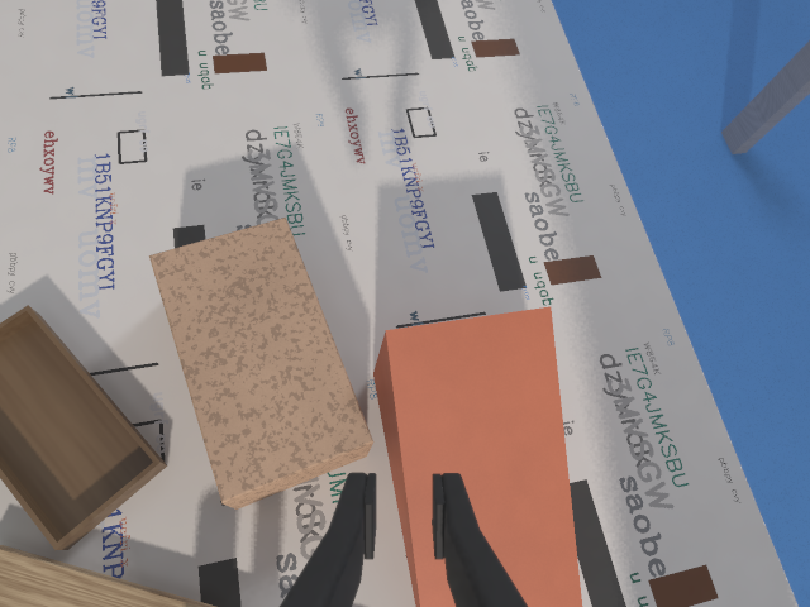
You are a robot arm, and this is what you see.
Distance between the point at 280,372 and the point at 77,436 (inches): 4
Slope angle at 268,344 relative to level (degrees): 0
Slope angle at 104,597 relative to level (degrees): 0
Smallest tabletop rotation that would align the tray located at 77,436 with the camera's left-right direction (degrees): 45
